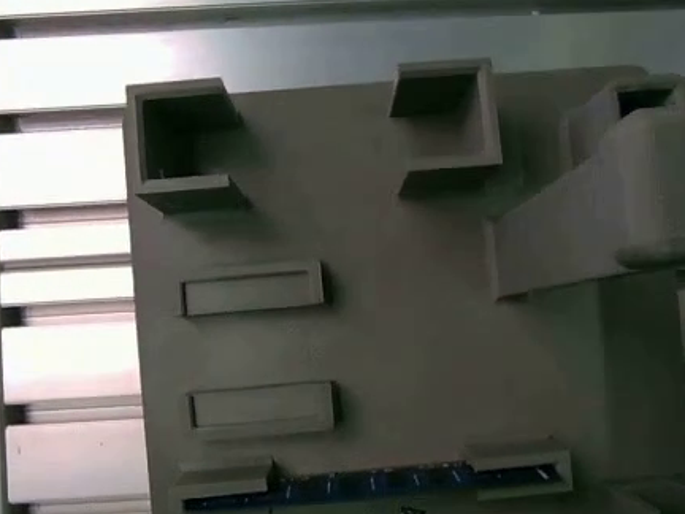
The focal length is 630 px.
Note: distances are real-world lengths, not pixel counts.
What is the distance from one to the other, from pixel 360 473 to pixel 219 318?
0.269 ft

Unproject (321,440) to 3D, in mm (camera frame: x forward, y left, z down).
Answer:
(243, 8, 72)

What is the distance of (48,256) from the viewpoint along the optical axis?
0.845 feet

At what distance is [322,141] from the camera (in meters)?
0.255

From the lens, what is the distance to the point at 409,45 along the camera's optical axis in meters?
0.267

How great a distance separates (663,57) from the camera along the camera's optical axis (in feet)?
0.881

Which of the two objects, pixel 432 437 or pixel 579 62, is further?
pixel 579 62

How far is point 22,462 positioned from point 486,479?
0.598ft

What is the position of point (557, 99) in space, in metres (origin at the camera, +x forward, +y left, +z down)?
(0.260, -0.088, -0.064)

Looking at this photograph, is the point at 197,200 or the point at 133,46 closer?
the point at 197,200

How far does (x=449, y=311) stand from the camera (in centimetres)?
24.9

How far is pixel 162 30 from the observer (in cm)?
27.0

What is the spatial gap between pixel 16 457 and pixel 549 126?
0.254 metres

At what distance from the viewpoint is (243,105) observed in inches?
10.14

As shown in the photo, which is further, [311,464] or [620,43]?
[620,43]

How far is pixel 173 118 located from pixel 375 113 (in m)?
0.078

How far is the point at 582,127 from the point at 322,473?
6.58 inches

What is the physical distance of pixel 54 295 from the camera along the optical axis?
0.839 feet

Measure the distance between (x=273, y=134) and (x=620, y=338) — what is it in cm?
16.2

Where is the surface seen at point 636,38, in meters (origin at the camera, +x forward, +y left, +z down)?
(0.269, -0.124, -0.092)

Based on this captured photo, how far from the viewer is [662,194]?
11.4 centimetres
